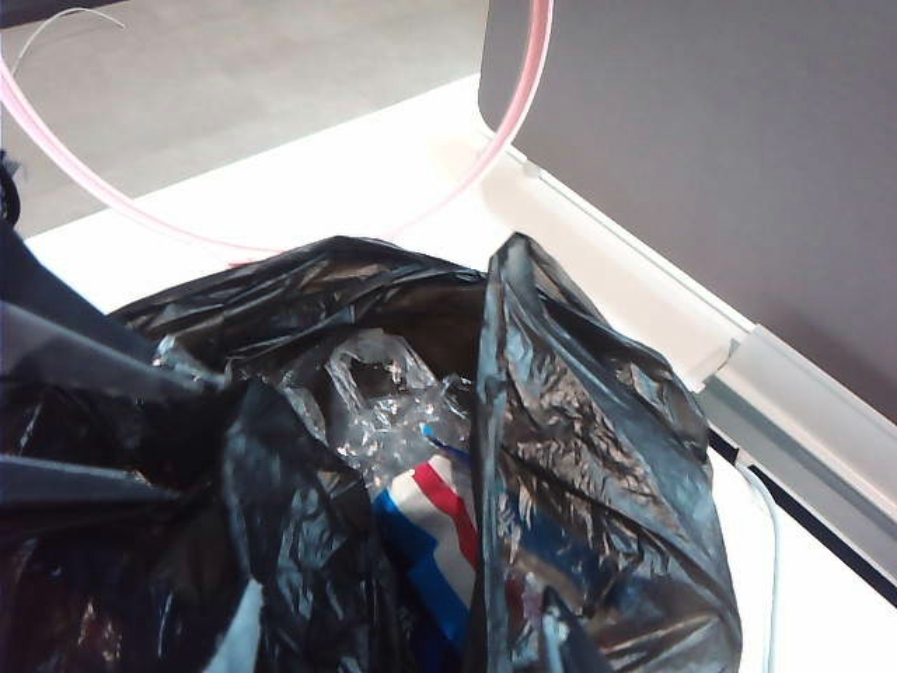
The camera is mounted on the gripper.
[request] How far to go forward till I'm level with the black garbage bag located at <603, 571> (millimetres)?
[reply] 33
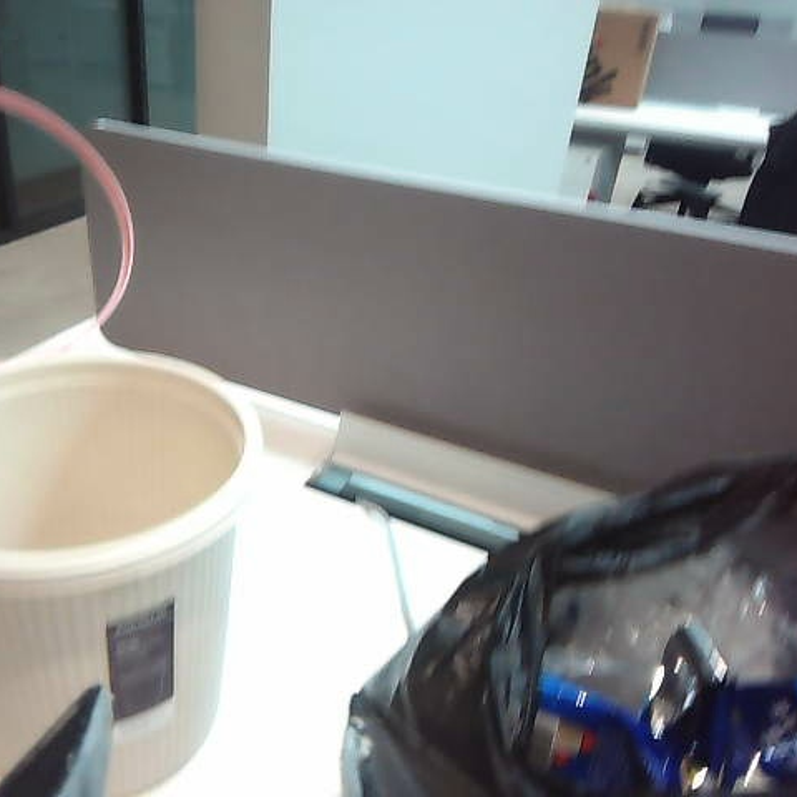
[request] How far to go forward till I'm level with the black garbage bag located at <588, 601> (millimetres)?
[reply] 253
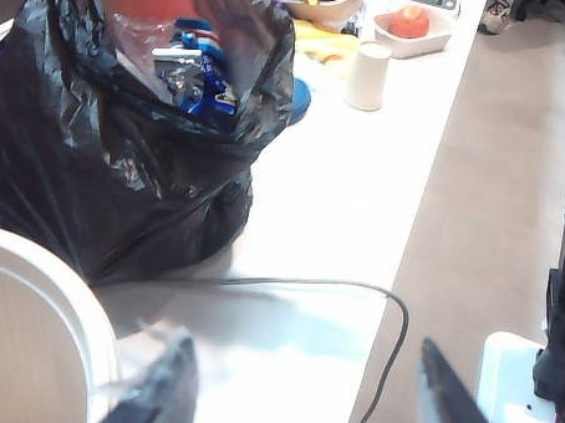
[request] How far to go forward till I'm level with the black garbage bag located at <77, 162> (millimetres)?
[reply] 338
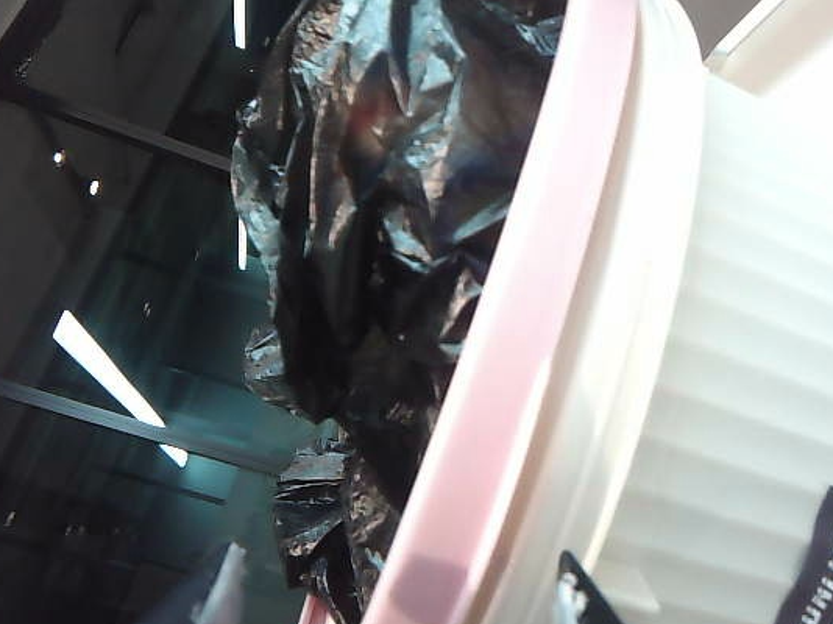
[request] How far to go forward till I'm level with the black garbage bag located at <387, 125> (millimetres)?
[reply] 77
